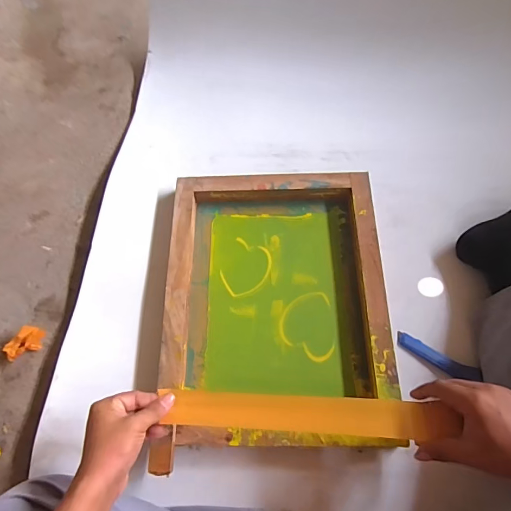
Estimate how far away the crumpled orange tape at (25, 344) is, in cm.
67.6
